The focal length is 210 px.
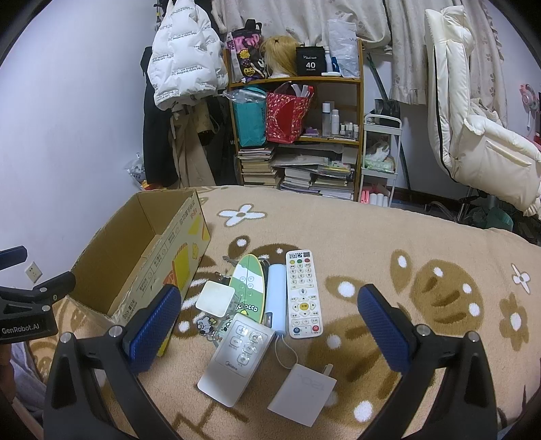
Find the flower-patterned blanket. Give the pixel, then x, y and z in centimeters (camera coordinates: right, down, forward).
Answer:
(389, 244), at (21.7, 4.4, 33.9)

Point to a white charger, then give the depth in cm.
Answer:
(302, 394), 15.2 cm

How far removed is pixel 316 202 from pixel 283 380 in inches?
14.80

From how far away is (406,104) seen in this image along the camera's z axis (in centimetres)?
88.3

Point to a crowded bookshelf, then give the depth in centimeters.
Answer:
[297,142], 103.6 centimeters

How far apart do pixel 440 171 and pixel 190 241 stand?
145.3 cm

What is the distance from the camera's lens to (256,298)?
0.268 meters

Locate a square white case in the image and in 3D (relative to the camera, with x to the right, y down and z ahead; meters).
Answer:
[215,298], at (-0.072, 0.102, 0.253)

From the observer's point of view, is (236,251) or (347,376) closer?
(347,376)

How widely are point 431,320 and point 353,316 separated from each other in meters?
0.122

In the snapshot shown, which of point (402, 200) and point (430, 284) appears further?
point (402, 200)

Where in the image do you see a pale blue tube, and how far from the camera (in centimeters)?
(275, 295), 26.1 centimeters

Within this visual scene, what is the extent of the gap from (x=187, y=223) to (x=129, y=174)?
41.51 inches

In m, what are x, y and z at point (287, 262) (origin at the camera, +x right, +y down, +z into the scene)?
(0.025, 0.063, 0.310)

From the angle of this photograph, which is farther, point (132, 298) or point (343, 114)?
point (343, 114)

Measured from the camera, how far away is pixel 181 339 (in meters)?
0.228

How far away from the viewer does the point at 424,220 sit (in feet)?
1.278

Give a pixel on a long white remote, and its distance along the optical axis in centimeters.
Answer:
(303, 293), 26.1 centimeters

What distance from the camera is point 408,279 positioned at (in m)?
0.267

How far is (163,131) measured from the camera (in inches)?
35.94

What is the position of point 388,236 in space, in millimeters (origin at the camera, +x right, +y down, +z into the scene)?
(227, 31, 357)

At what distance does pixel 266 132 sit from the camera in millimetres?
969

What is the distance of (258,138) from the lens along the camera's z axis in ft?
3.314
